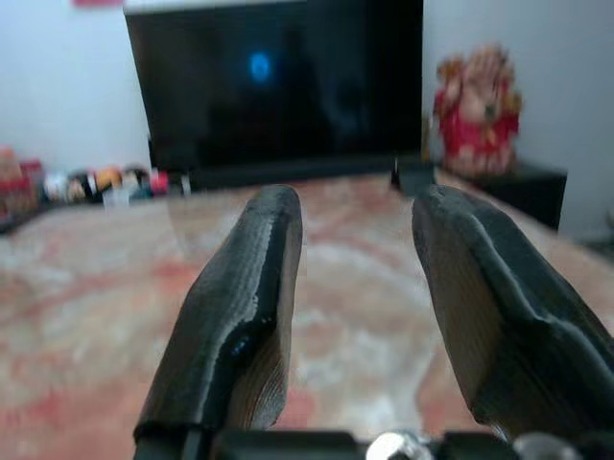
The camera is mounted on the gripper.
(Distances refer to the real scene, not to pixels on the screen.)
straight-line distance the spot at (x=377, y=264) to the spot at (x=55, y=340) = 35.8 centimetres
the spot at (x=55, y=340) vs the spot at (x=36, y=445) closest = The spot at (x=36, y=445)
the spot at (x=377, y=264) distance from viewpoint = 48.0 centimetres
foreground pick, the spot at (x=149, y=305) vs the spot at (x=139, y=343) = The spot at (x=139, y=343)
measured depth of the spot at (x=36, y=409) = 27.7 centimetres
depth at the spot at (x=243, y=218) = 7.7 centimetres
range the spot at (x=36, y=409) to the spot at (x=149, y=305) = 15.7 centimetres
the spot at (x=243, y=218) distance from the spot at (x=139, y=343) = 32.9 centimetres
